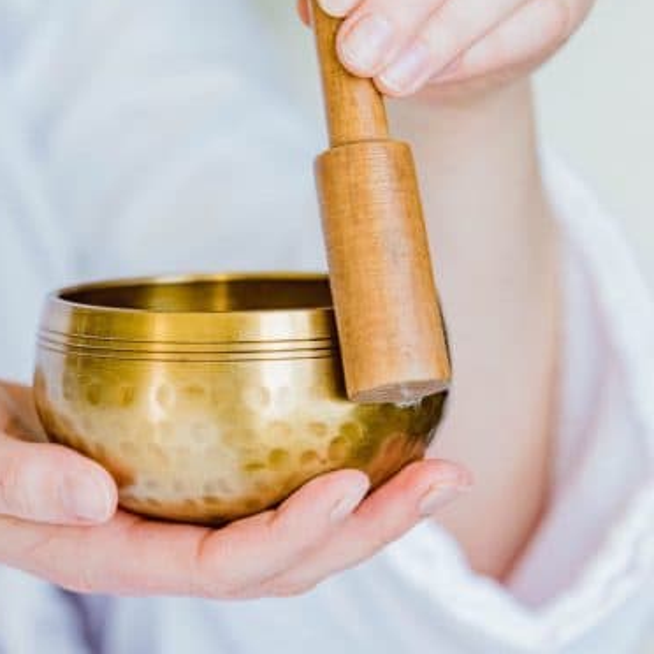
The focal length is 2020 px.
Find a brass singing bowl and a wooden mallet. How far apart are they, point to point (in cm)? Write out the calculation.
Brass singing bowl: pixel (211, 392), depth ≈ 49.8 cm
Wooden mallet: pixel (364, 176), depth ≈ 49.3 cm
Difference across the image ≈ 6.5 cm
Depth difference = 49.8 - 49.3 = 0.5 cm
Distance = sqrt(difference across the image^2 + depth difference^2) = sqrt(6.5^2 + 0.5^2) = 6.5 cm
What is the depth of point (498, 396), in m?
0.663
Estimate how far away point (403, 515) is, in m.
0.508
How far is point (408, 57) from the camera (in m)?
0.506
